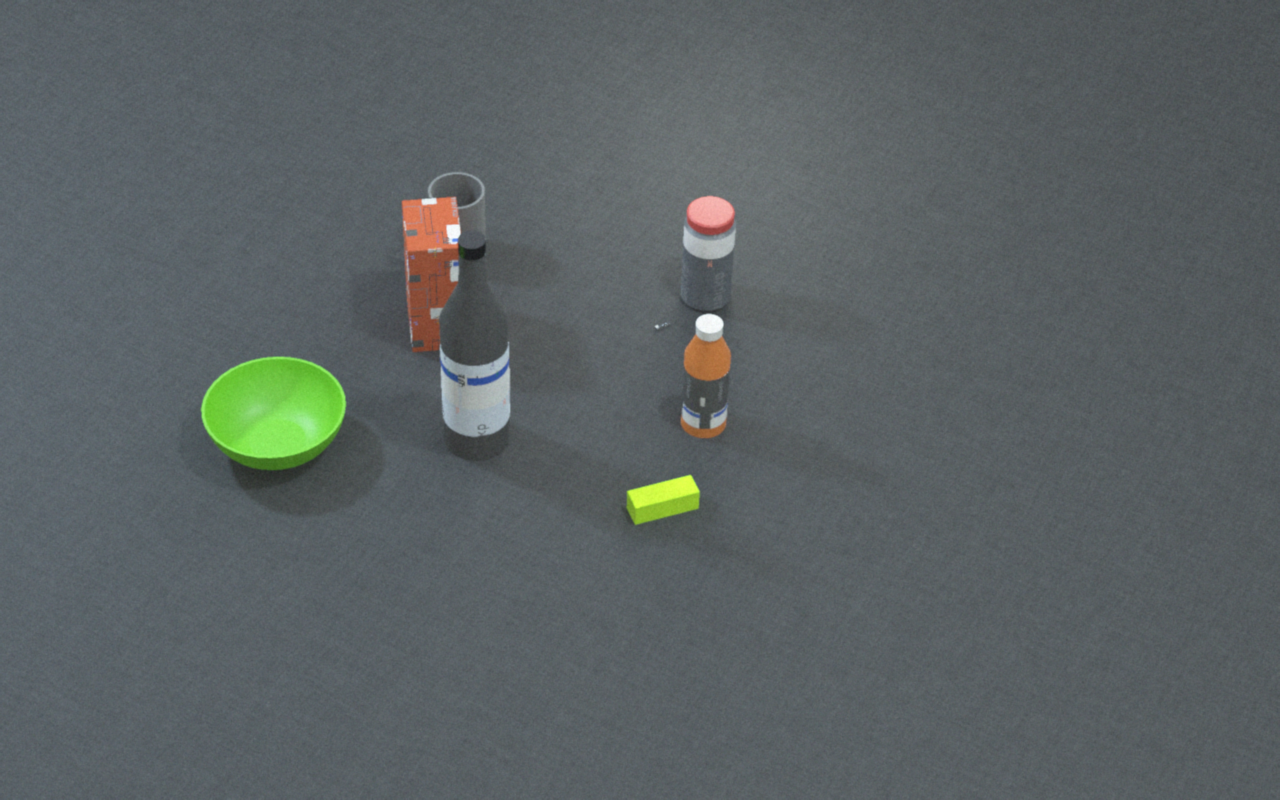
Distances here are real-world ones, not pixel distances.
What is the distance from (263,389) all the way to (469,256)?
14.47 inches

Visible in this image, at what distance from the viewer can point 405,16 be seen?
137.42 inches

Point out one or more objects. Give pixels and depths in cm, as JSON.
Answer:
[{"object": "block", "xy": [663, 499], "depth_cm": 282.0}, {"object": "jar", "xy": [708, 254], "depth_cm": 301.0}]

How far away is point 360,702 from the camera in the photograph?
2.642 metres

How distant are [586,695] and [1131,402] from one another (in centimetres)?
77.8

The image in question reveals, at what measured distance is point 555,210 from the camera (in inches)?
126.30

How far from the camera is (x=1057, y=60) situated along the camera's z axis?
3.458 meters

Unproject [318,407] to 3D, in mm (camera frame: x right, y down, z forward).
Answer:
(-370, 9, 2922)

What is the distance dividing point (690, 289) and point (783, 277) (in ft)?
0.447

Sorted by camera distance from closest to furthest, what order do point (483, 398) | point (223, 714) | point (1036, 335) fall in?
point (223, 714), point (483, 398), point (1036, 335)

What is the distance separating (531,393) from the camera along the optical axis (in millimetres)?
2973

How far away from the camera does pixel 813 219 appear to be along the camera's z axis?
320.9 centimetres

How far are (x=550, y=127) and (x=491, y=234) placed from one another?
22.6 cm

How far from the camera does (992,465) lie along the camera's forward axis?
2910 millimetres

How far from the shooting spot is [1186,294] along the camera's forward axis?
312.6 centimetres

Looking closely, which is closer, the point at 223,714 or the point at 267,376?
the point at 223,714

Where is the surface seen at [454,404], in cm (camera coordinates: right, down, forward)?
(-20.7, 0.5, 283.9)

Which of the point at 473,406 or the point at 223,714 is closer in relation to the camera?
the point at 223,714
